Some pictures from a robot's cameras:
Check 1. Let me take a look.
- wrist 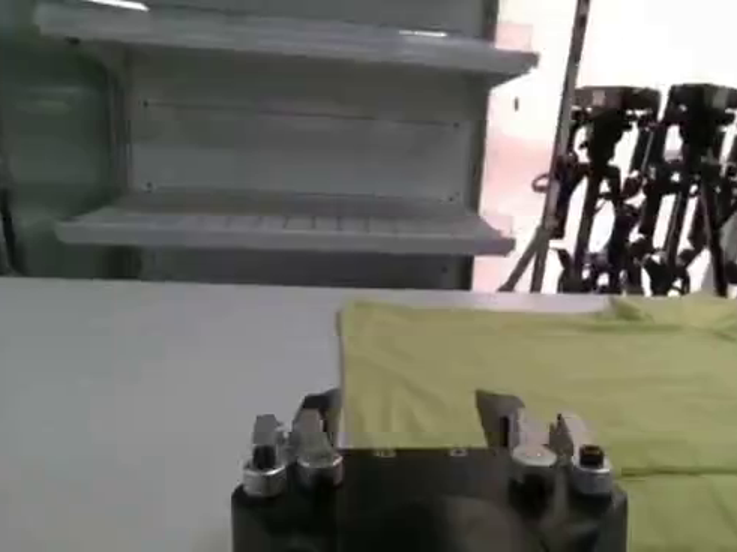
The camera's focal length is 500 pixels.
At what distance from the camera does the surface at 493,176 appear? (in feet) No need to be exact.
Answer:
I'd say 5ft.
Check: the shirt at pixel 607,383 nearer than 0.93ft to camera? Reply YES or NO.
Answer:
NO
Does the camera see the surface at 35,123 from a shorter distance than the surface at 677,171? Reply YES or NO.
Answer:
YES
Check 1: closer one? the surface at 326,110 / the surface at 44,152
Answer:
The surface at 44,152 is in front.
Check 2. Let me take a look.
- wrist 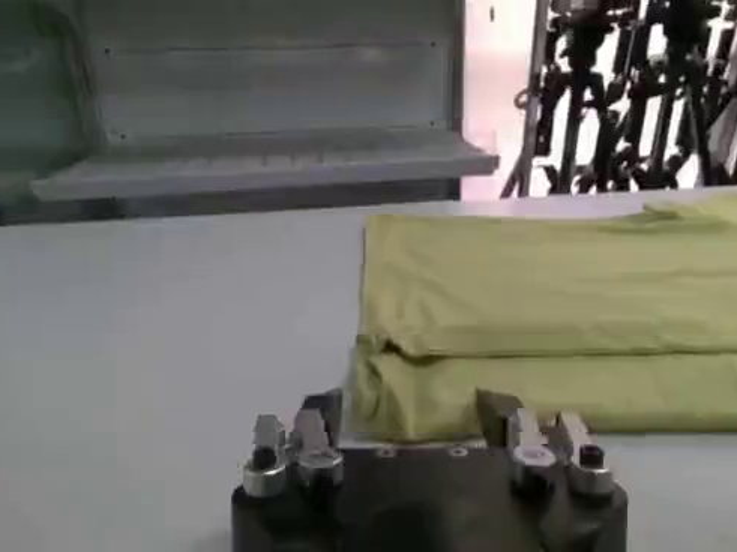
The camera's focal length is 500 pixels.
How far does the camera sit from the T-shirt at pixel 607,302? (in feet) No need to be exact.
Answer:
Somewhere near 1ft.
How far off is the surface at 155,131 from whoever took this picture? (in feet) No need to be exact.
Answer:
Maybe 4ft.
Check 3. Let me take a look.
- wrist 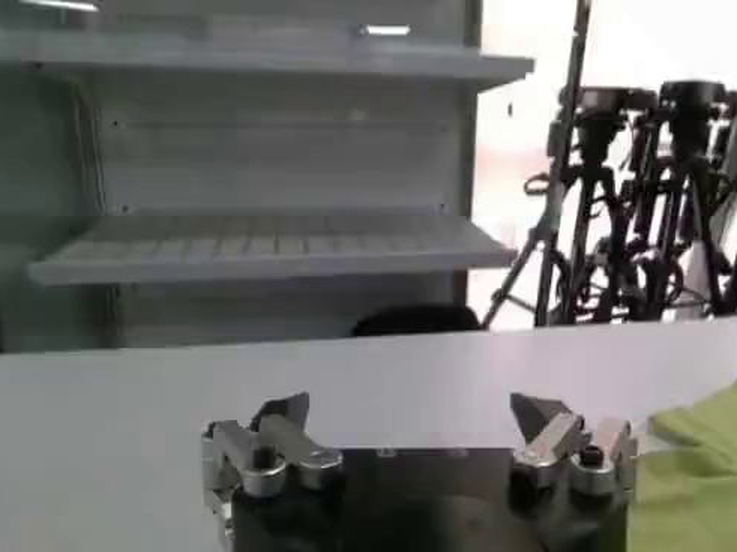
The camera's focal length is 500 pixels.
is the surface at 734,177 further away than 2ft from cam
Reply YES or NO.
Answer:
YES
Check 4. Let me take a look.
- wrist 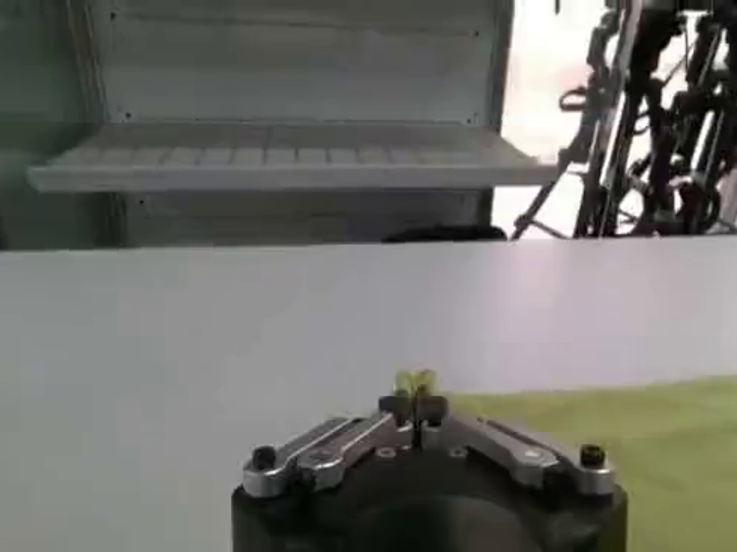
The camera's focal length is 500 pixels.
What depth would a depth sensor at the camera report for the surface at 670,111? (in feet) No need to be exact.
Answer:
The depth is 3ft.
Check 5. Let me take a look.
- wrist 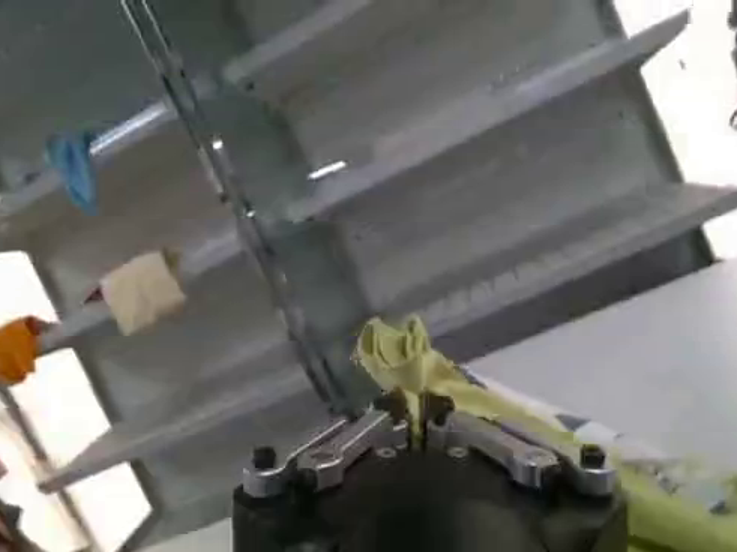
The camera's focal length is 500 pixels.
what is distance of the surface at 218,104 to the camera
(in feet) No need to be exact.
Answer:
It's about 3ft away.
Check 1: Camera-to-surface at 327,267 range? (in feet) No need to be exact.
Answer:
It's roughly 4ft from the lens.
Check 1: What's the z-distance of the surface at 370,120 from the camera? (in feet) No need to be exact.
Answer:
I'd say 4ft.
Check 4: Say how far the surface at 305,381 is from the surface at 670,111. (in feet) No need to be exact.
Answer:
Close to 3ft.
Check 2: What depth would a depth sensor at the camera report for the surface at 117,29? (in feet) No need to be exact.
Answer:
4ft, roughly.
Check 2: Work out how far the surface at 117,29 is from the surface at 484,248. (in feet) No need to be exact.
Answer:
Best guess: 4ft.
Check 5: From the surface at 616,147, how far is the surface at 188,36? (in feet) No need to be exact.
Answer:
Approximately 4ft.
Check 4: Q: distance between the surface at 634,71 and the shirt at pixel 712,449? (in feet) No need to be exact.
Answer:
I'd say 3ft.
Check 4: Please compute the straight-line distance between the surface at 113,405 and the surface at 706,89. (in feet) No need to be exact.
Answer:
Looks like 4ft.
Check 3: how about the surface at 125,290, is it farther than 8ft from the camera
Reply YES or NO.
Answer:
NO
